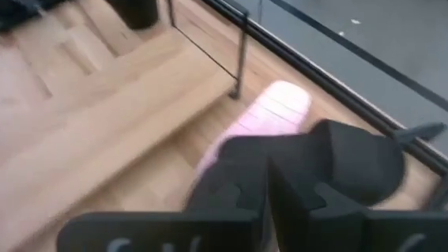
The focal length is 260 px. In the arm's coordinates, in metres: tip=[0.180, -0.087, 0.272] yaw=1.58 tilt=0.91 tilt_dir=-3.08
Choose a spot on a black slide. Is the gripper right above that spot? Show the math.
Black slide: pixel (361, 157)
Spot straight below the gripper: (264, 234)
Gap right in the image ~ 0.122 m
Gap up in the image ~ 0.075 m
Image right, in the arm's axes = (cos(yaw), sin(yaw)) = (cos(1.58), sin(1.58)) = (-0.009, 1.000)
Image up, in the arm's axes = (-sin(yaw), cos(yaw)) = (-1.000, -0.009)
Move = gap right * image right + gap up * image up = 0.122 * (-0.009, 1.000) + 0.075 * (-1.000, -0.009) = (-0.076, 0.121) m
Target = tip + move = (0.180, -0.087) + (-0.076, 0.121) = (0.104, 0.034) m
Length of the move = sqrt((-0.076)**2 + 0.121**2) = 0.143 m
Lined up (within 0.02 m)? 0.143 >= 0.02, so no
